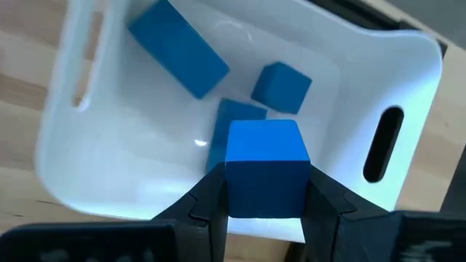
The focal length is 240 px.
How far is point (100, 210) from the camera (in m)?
0.105
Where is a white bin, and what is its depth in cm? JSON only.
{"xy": [124, 146], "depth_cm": 18.2}
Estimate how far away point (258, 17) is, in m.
0.178
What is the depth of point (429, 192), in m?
0.281
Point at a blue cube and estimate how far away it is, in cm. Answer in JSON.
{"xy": [267, 163], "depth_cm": 8.2}
